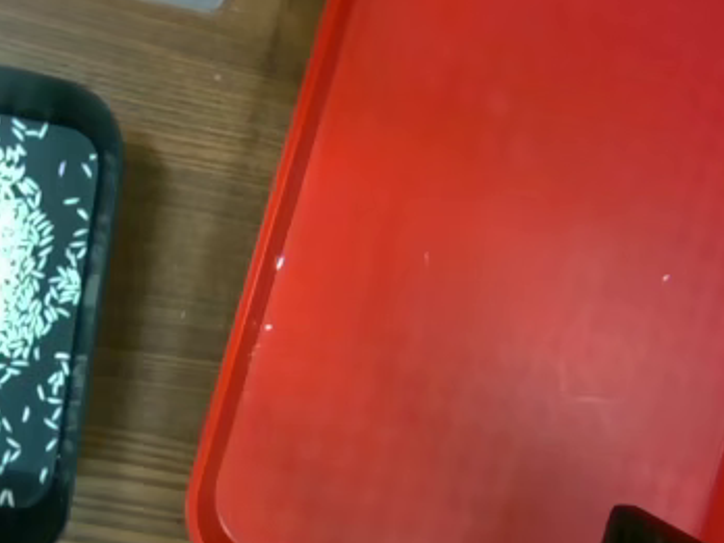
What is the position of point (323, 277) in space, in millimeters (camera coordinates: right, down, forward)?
(-19, 3, 315)

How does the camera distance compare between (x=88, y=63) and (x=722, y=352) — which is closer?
(x=88, y=63)

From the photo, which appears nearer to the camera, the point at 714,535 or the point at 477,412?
the point at 477,412

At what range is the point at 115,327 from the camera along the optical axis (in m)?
0.285

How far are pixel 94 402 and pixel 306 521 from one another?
114mm

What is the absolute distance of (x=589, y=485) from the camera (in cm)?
36.6

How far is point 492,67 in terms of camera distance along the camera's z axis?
341 millimetres

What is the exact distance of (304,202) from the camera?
0.311m

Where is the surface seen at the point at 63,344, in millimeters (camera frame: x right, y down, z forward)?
(-127, 31, 274)

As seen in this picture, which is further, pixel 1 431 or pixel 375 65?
pixel 375 65

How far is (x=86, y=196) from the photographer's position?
27.7 centimetres

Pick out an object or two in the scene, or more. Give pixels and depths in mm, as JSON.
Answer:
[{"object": "black bin", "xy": [59, 487], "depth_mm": 264}, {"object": "flat red tray", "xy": [548, 238], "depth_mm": 354}]

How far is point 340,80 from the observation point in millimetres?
315

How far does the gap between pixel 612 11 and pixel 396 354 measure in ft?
0.677

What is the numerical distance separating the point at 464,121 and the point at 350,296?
4.00 inches

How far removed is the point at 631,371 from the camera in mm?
373

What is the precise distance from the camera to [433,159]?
1.090 feet

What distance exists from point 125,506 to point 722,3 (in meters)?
0.396
